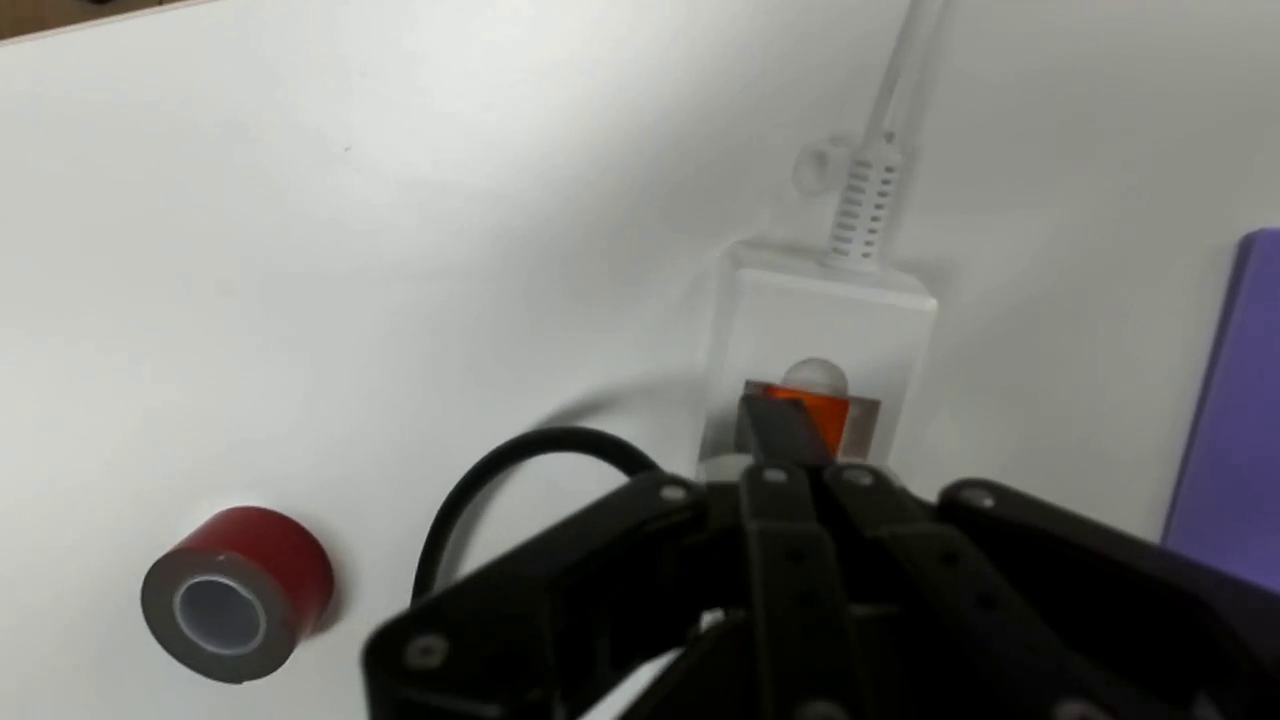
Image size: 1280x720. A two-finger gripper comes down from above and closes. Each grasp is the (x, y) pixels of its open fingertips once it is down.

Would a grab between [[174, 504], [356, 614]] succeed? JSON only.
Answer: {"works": true}

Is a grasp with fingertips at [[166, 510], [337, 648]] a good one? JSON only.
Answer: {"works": true}

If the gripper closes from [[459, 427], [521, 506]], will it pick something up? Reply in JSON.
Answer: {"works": true}

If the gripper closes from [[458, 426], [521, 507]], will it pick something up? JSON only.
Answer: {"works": true}

